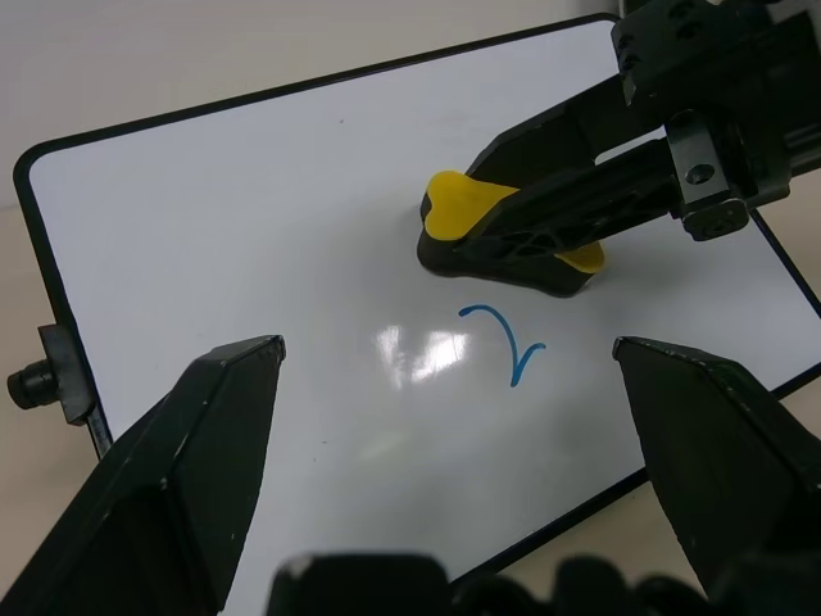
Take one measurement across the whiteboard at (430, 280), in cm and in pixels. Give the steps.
Real size ~ 19.6 cm
Opposite edges: (383, 70), (492, 556)
Size in the image = sqrt((492 - 383)**2 + (556 - 70)**2) = 498 px
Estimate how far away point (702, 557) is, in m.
0.075
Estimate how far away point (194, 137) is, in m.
0.193
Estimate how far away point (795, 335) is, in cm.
20.7
